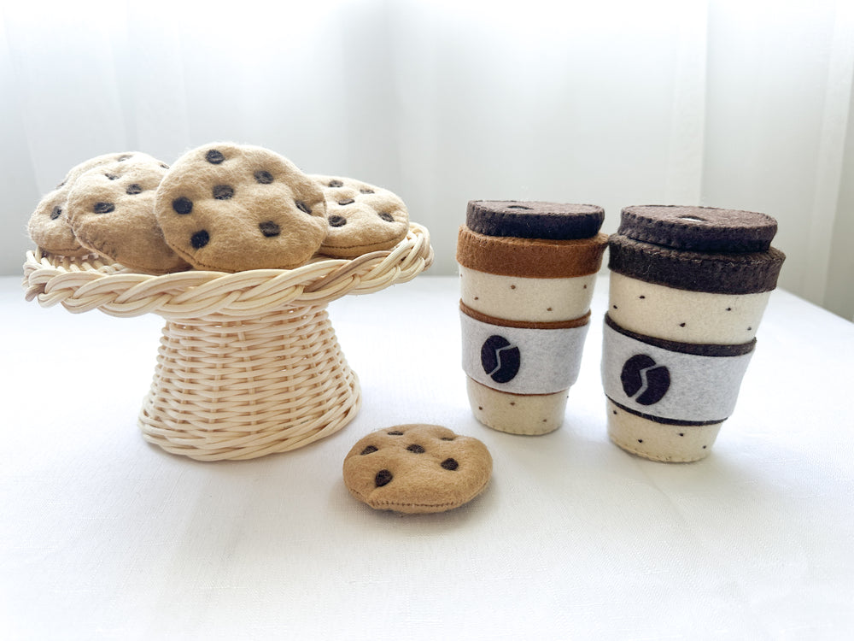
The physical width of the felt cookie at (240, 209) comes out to 0.070 m.
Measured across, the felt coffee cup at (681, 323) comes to 0.062 m.
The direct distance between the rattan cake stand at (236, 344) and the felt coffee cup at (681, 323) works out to 0.187 m.
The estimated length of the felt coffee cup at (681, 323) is 0.106 m.
